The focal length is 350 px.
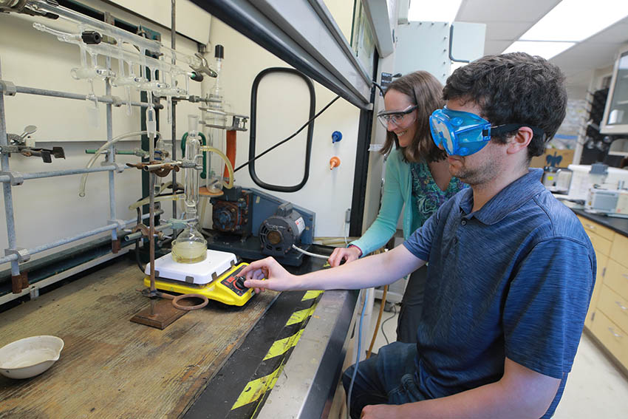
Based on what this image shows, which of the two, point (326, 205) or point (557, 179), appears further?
point (557, 179)

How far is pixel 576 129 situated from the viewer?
614cm

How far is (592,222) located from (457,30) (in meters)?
1.99

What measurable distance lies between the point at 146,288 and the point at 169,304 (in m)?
0.15

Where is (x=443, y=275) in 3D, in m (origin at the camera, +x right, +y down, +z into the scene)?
(0.35, 0.18, 0.92)

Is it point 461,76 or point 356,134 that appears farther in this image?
point 356,134

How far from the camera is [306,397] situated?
2.15 feet

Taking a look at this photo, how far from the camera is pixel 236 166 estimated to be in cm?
219

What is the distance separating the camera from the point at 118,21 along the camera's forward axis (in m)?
1.33

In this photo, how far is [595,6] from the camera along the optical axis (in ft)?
10.0

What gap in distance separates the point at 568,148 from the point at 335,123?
594 centimetres

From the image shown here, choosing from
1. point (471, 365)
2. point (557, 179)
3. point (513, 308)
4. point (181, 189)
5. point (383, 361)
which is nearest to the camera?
point (513, 308)

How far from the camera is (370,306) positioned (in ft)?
6.29

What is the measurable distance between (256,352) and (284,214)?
785mm

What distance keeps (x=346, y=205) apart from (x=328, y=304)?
116 centimetres

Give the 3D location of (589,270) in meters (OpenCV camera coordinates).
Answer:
(0.52, 0.12, 0.66)

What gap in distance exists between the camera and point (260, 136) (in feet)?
7.02

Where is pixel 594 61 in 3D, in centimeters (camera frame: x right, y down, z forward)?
(397, -209, 491)

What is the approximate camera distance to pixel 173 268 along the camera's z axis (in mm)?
1140

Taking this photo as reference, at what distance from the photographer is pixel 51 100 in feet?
3.97

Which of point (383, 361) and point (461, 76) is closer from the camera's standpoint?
point (461, 76)

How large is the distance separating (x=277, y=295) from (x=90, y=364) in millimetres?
571

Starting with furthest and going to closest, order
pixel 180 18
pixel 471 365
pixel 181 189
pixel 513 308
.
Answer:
pixel 180 18 → pixel 181 189 → pixel 471 365 → pixel 513 308
